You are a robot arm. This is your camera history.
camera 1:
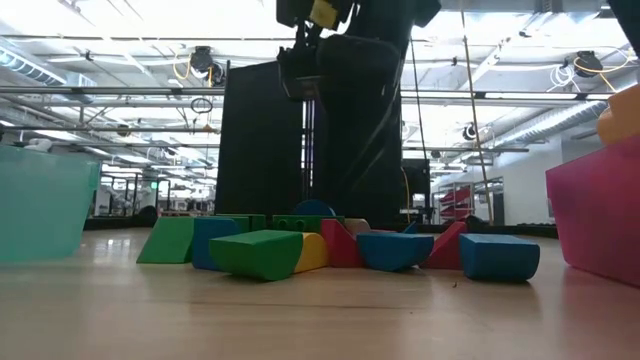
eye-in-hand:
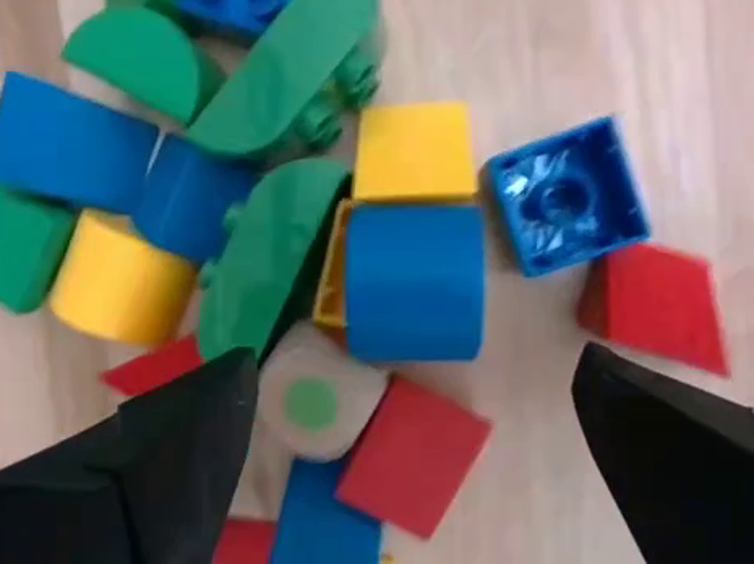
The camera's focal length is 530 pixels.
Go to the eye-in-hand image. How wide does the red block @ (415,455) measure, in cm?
3.0
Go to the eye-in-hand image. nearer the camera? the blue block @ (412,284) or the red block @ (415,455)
blue block
